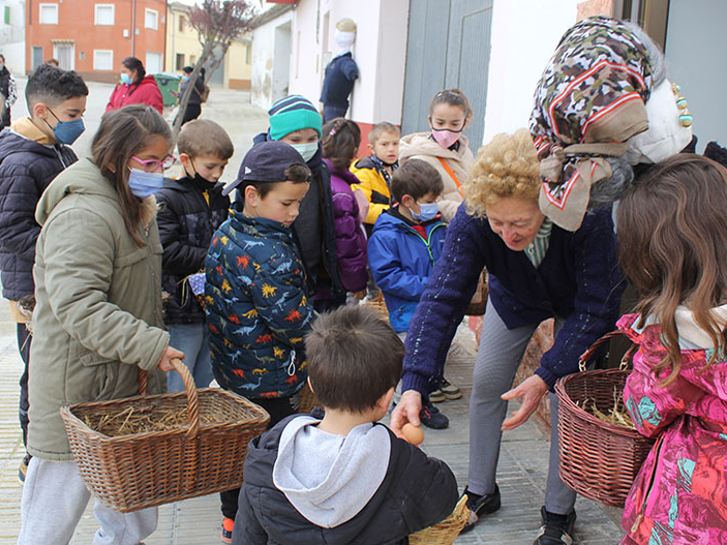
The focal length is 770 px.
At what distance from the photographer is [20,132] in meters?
3.57

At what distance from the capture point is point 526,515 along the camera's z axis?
3.50m

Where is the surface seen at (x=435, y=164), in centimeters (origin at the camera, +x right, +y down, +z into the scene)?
(46, -68, 490)

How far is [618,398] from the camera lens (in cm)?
262

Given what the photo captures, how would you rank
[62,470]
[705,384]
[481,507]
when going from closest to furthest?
1. [705,384]
2. [62,470]
3. [481,507]

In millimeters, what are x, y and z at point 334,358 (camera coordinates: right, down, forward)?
(-76, 224, 2024)

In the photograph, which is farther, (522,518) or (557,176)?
(522,518)

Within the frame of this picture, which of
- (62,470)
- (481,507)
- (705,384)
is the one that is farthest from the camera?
(481,507)

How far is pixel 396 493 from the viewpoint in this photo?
1.95 m

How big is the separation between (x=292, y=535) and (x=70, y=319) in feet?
3.49

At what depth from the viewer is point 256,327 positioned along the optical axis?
3039 mm

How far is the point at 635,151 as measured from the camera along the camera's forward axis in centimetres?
203

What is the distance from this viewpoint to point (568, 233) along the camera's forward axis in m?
2.81

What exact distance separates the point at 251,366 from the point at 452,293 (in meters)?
0.85

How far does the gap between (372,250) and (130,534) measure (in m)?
2.12

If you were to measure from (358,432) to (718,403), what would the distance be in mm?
855

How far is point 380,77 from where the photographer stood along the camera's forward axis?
10007 mm

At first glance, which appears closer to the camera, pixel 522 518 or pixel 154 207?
pixel 154 207

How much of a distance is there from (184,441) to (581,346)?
4.56ft

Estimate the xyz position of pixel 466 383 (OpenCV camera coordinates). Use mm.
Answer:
(694, 743, 5196)

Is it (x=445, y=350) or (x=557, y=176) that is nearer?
(x=557, y=176)

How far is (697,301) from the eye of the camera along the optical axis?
1692 mm

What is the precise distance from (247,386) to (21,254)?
120 centimetres
